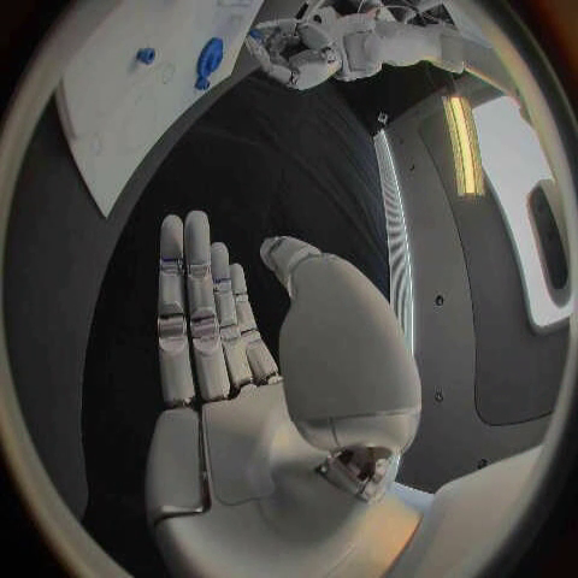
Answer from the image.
When the spot at (x=420, y=292) and the spot at (x=413, y=181) are compared by camera distance, the farther is the spot at (x=413, y=181).
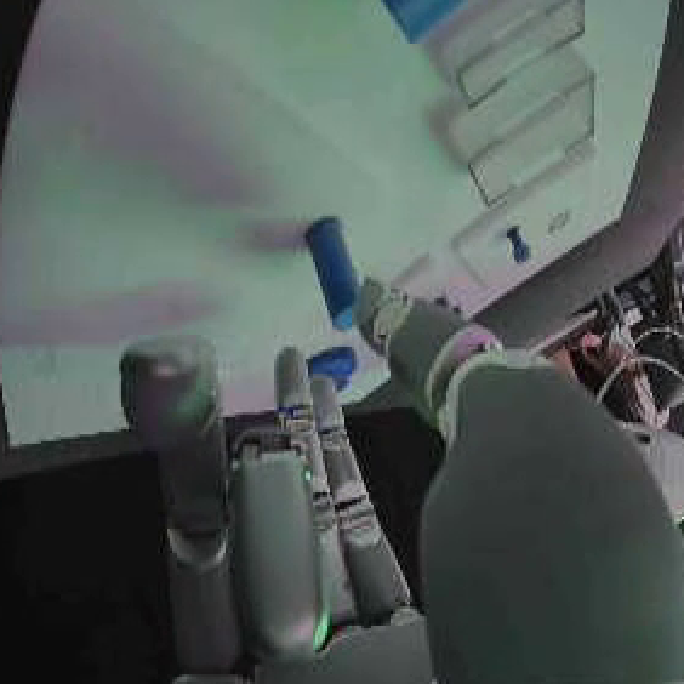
When the spot at (x=195, y=200) and the spot at (x=355, y=384) are compared by camera distance, the farther is the spot at (x=355, y=384).
